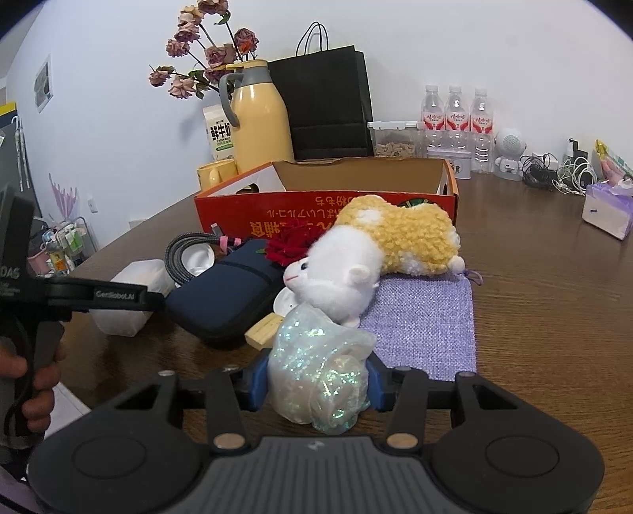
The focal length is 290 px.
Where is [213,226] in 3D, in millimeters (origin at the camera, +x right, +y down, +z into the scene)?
(-130, -74, 349)

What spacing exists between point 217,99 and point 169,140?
11.22 inches

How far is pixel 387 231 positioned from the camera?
0.21 m

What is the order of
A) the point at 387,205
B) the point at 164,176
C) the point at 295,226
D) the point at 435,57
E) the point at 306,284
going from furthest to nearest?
1. the point at 164,176
2. the point at 435,57
3. the point at 295,226
4. the point at 387,205
5. the point at 306,284

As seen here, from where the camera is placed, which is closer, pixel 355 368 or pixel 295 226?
pixel 355 368

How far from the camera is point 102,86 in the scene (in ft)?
2.88

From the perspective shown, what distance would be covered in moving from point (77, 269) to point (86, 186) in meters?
1.37

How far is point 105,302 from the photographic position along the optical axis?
167 millimetres

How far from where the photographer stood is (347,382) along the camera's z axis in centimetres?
11.1

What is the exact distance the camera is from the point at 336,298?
7.21 inches

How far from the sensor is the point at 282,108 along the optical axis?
582mm

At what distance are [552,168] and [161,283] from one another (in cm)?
83.3

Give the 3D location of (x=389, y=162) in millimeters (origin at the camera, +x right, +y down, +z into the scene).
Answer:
(124, -210, 463)

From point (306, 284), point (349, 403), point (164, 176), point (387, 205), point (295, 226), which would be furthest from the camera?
point (164, 176)

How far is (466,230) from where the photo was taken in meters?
0.35

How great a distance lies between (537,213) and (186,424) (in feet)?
1.82

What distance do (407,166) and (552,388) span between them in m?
0.41

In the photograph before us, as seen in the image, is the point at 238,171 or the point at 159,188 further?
the point at 159,188

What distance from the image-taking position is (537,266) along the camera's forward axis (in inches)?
10.26

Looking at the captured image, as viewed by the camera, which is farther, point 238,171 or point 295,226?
point 238,171

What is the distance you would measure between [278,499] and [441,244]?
0.646 feet

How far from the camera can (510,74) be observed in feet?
1.57

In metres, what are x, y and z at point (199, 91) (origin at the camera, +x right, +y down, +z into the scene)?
(-0.321, -0.528, 0.628)
